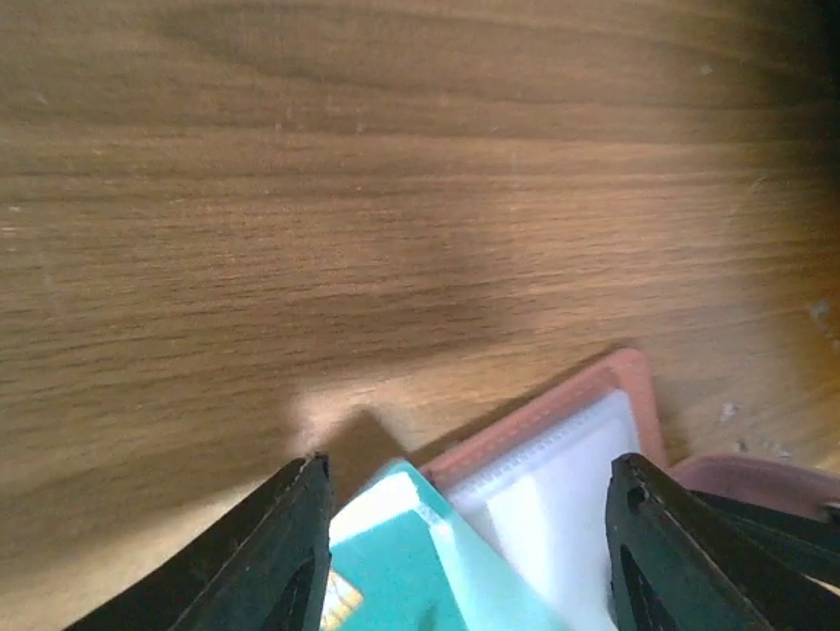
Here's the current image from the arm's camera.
Vertical gripper aim correction toward the teal credit card (wrist cam): down
sideways move to the teal credit card (mm; use signs: + is left): +10
